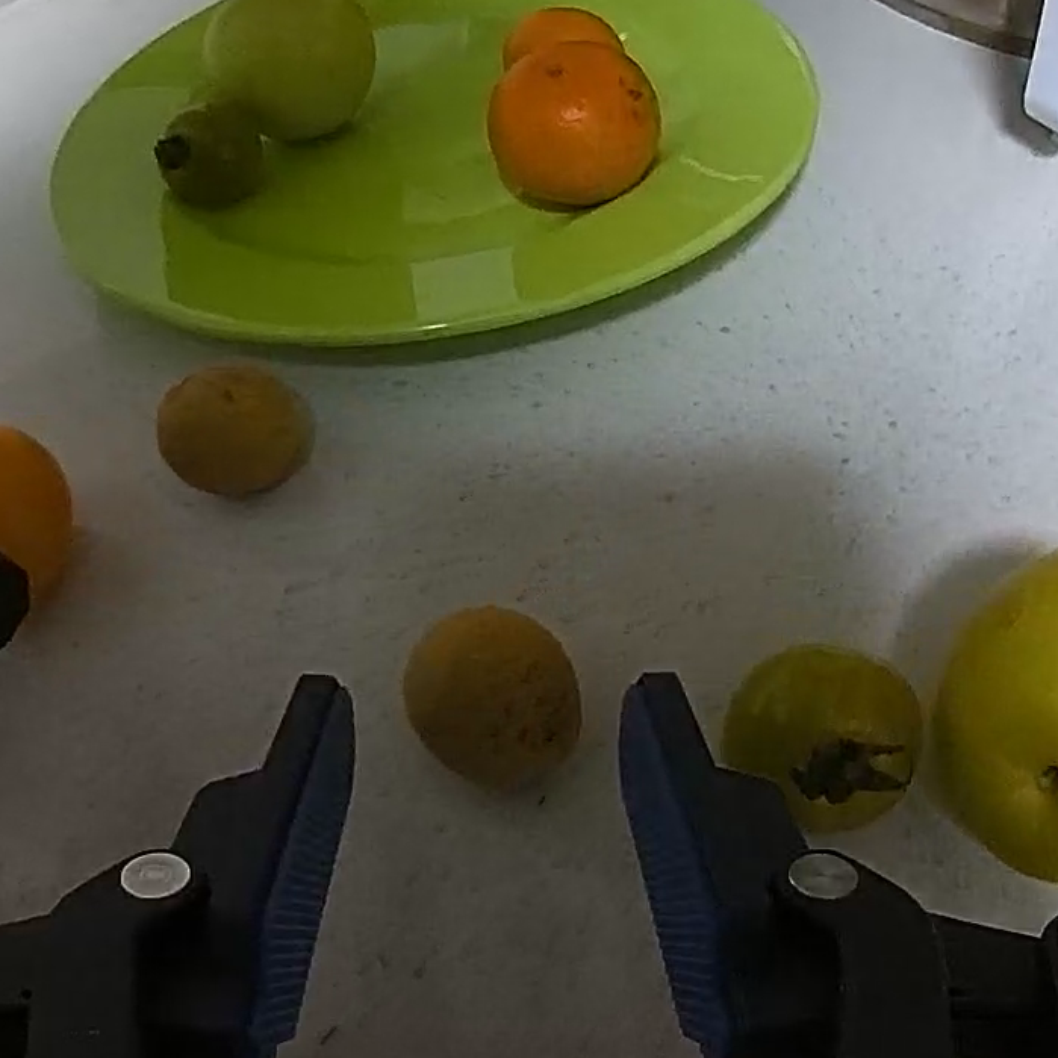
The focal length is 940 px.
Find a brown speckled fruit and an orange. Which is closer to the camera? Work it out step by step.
Brown speckled fruit: pixel (232, 427), depth ≈ 17.2 cm
Orange: pixel (577, 127), depth ≈ 20.2 cm
Comparison: 17.2 < 20.2
Closer to the camera: brown speckled fruit
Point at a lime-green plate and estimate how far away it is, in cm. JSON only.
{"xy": [383, 229], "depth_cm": 23.0}
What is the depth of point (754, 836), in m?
0.083
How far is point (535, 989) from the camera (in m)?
0.122
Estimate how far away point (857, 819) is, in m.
0.118
